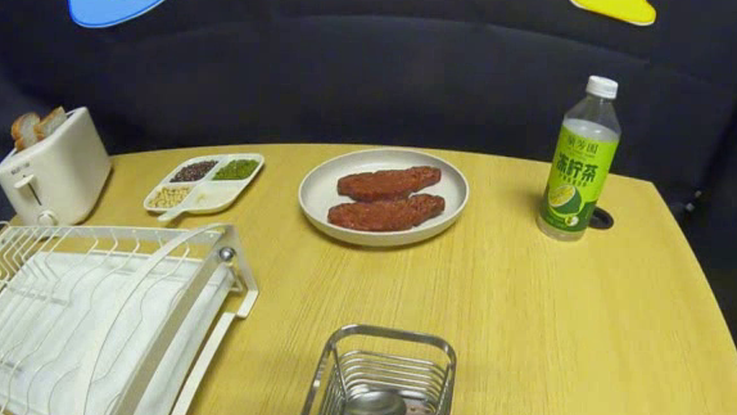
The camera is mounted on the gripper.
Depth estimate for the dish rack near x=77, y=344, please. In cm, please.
Close to 33.3 cm.

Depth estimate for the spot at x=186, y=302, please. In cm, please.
Close to 29.5 cm.

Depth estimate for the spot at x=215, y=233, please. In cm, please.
Close to 35.3 cm.

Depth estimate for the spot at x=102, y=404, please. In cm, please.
Close to 27.3 cm.

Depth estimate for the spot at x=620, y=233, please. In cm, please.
Close to 46.2 cm.

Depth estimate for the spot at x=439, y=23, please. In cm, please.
Close to 61.4 cm.

